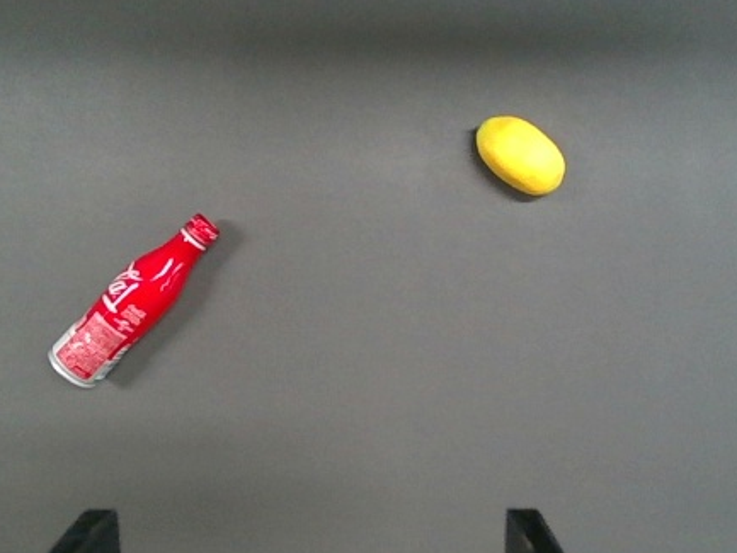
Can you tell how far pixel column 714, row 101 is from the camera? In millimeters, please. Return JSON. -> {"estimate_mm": 590}
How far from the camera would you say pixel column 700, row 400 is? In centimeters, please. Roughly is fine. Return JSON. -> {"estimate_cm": 62}
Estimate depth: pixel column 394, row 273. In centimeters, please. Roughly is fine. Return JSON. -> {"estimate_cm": 59}
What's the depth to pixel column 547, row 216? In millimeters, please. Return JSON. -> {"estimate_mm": 592}
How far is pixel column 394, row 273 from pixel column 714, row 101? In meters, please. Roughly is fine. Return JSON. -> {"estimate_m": 0.31}
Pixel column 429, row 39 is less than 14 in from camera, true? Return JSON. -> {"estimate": false}
